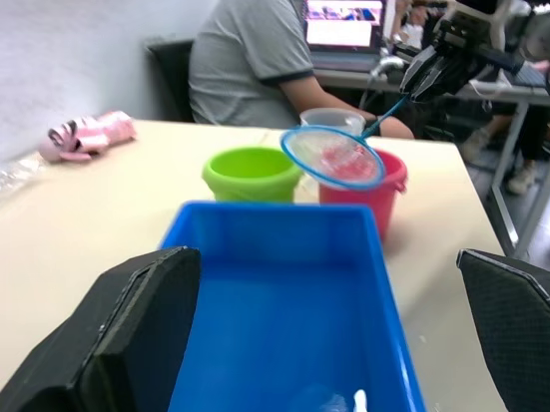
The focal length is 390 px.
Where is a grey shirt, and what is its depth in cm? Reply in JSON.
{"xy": [250, 49], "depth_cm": 95.4}
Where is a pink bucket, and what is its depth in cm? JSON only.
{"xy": [380, 199], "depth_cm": 39.6}
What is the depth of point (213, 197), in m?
0.584
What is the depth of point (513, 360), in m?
0.076
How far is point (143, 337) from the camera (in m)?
0.064
